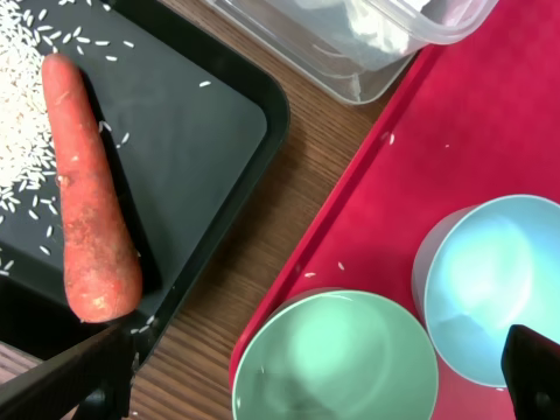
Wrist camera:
hand lined up w/ the carrot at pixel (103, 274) to within 2 inches?
No
How far should the end effector advance along its axis to be level with the carrot? A rough figure will do.
About 4 inches.
What move in the plane at right angles to the fingers makes the tool tip face the black tray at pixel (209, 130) head-on? A rough figure will do.
I'd say 3 inches to the left and 1 inch up.
